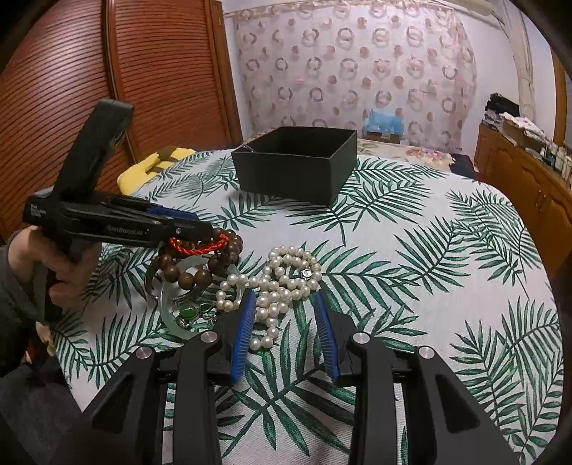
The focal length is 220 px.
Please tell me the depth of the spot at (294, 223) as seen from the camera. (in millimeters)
222 mm
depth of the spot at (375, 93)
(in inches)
60.6 in
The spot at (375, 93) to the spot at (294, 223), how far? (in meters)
2.036 m
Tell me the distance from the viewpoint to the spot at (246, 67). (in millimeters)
1725 mm
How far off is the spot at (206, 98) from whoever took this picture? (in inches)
41.2 in
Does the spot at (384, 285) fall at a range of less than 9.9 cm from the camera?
no
